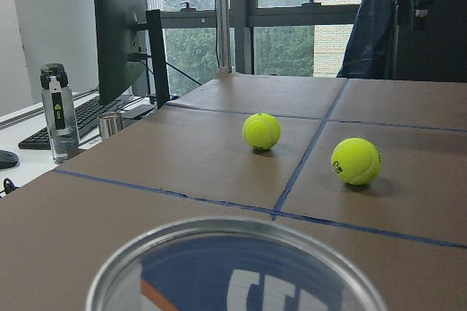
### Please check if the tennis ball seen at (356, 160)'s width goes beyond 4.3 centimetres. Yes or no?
Yes

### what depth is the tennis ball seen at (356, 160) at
58.4 centimetres

